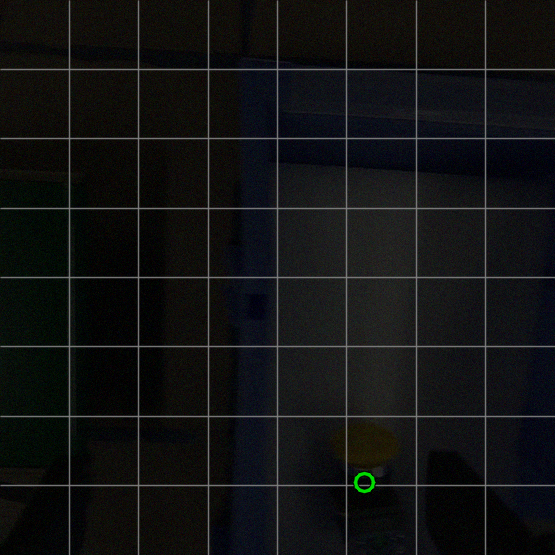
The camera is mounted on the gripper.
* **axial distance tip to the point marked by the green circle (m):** 0.151
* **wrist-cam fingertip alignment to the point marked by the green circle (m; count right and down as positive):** [0.075, 0.083]
